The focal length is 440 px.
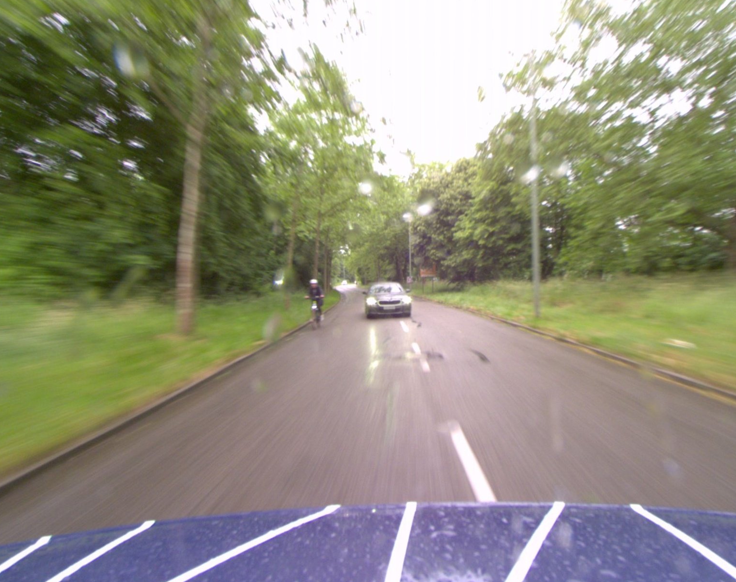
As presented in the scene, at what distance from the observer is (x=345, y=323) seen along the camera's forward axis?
17768 mm

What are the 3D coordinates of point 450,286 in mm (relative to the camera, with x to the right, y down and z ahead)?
(8359, -442, 42494)

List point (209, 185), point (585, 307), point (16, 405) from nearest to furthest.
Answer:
point (16, 405), point (585, 307), point (209, 185)

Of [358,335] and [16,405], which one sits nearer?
[16,405]

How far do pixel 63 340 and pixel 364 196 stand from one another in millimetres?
24979

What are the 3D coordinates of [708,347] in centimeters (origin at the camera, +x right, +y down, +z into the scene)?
(664, 110, 787)

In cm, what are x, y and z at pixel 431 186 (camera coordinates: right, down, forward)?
(576, -913, 3767)

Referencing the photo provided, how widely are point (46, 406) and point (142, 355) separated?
2.95 meters

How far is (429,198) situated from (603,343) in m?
30.7

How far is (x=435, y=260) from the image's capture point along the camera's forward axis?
3748cm

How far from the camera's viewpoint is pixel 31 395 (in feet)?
20.2

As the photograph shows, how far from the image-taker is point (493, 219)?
100 feet

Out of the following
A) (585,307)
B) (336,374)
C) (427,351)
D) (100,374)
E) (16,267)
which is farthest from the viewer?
(585,307)

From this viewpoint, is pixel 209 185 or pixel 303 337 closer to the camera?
pixel 303 337

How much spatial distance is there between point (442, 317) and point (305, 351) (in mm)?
8915

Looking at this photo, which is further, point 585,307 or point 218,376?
point 585,307

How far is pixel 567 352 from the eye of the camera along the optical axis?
9.39m

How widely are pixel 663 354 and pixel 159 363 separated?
9.07 metres

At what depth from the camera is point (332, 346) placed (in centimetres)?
1158

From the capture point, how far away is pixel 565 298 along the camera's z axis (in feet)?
57.6

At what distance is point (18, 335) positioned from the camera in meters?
9.03

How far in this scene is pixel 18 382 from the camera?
6.71 metres

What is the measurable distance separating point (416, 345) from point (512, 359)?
9.36 feet
